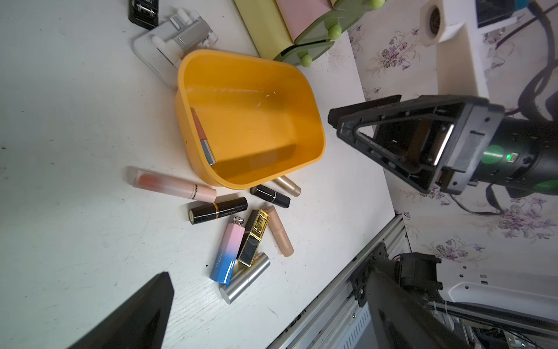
What is the fingertip distance to the pink gloss tube in cm?
18.4 cm

